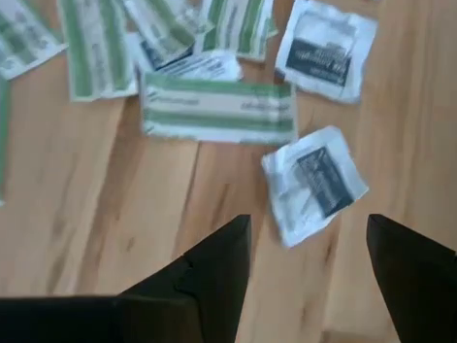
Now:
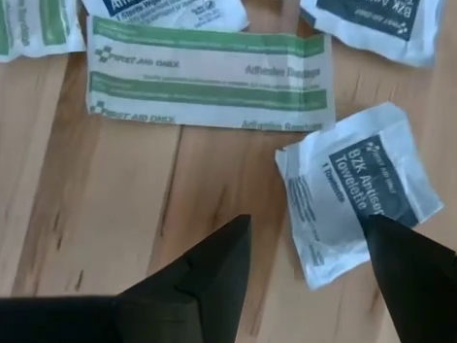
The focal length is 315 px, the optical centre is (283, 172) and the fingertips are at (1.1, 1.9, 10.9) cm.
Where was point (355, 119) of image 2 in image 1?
[310, 136]
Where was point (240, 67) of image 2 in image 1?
[237, 104]
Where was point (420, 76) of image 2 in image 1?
[351, 109]
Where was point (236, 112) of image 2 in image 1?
[236, 132]
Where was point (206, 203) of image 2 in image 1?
[215, 192]
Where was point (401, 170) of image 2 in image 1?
[341, 168]
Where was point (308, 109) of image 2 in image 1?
[281, 130]
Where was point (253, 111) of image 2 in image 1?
[247, 132]
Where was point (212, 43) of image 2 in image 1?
[221, 89]
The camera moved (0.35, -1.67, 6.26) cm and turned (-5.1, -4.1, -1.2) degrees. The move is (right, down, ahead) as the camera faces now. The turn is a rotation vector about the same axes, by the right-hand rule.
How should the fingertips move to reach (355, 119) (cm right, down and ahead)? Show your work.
Same point in image 1: (310, 136)
Lens distortion: small
Corrected for the turn = (310, 136) rotated by (5.1, 4.1, 1.2) degrees = (335, 108)
Parallax in x = 335 - 355 = -20 px
Pixels from centre = 335 - 283 = 52 px
Depth = (focal length * move right - pixels from centre * move ahead) / parallax = (315 * 0.35 - 52 * 6.26) / (-20) = (110.25 - 325.52) / (-20) = -215.27 / (-20) = 10.8 cm
Right of the camera = (x - centre x) * depth / focal length = (355 - 283) * 10.8 / 315 = 2.5 cm
Down from the camera = (y - centre y) * depth / focal length = (119 - 172) * 10.8 / 315 = -1.8 cm
From the fingertips = (right, down, depth) - fingertips = (2.5, -1.8, 10.8) - (1.1, 1.9, 10.9) = (1.4, -3.7, -0.1) cm
If I closed now, would that point be between the fingertips? no
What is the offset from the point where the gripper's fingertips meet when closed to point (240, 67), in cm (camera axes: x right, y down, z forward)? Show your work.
Same point in image 1: (237, 104)
Lens distortion: small
Corrected for the turn = (237, 104) rotated by (5.1, 4.1, 1.2) degrees = (261, 74)
Parallax in x = 261 - 240 = 21 px
Pixels from centre = 261 - 283 = -22 px
Depth = (focal length * move right - pixels from centre * move ahead) / parallax = (315 * 0.35 - (-22) * 6.26) / 21 = (110.25 - (-137.72)) / 21 = 247.97 / 21 = 11.8 cm
Right of the camera = (x - centre x) * depth / focal length = (240 - 283) * 11.8 / 315 = -1.6 cm
Down from the camera = (y - centre y) * depth / focal length = (67 - 172) * 11.8 / 315 = -3.9 cm
From the fingertips = (right, down, depth) - fingertips = (-1.6, -3.9, 11.8) - (1.1, 1.9, 10.9) = (-2.7, -5.8, 0.9) cm
If I closed now, would that point be between the fingertips? no
